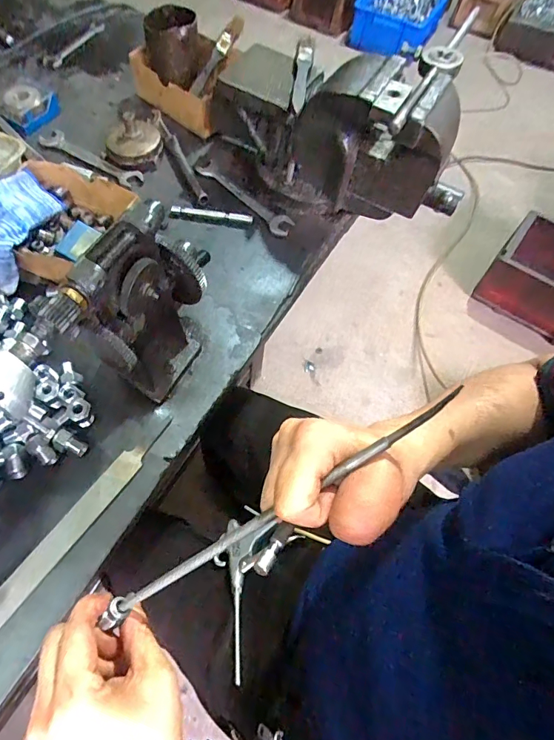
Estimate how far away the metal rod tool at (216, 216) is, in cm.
56.4
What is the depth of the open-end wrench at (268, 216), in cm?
58.8
